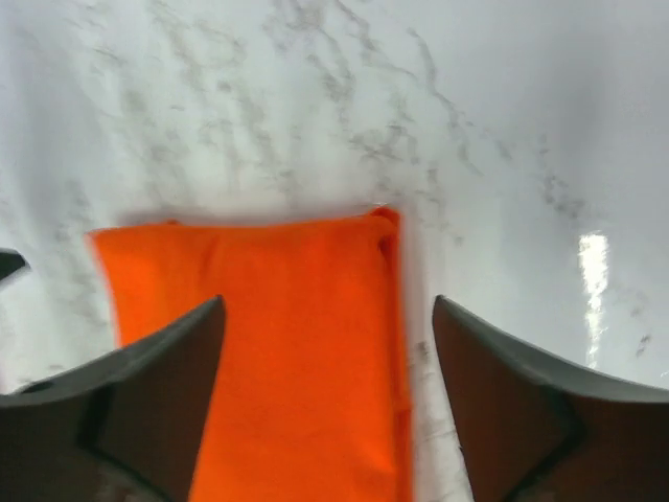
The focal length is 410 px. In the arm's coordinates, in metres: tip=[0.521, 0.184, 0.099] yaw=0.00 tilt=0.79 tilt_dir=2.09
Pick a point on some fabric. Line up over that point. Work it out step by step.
Fabric: at (309, 418)
Going straight down, the gripper lands at: (363, 284)
Error right in the image: about -0.032 m
Error up in the image: about -0.080 m
Image right, in the arm's axes = (cos(yaw), sin(yaw)) = (cos(0.00), sin(0.00)) = (1.000, 0.000)
Image up, in the arm's axes = (-sin(yaw), cos(yaw)) = (0.000, 1.000)
Move = error right * image right + error up * image up = -0.032 * (1.000, 0.000) + (-0.080) * (0.000, 1.000) = (-0.032, -0.080) m
Goal = tip + move = (0.521, 0.184) + (-0.032, -0.080) = (0.489, 0.104) m
Length of the move = sqrt((-0.032)^2 + (-0.080)^2) = 0.086 m
Already lined up (within 0.02 m)? 0.086 >= 0.02, so no
